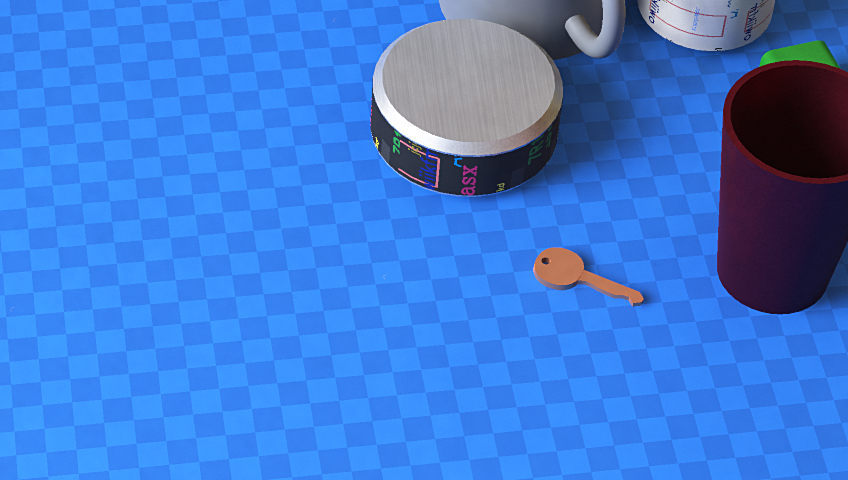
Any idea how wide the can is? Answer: 8.4cm
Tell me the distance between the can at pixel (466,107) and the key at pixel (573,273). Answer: 8.8cm
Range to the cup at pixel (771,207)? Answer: 106.6cm
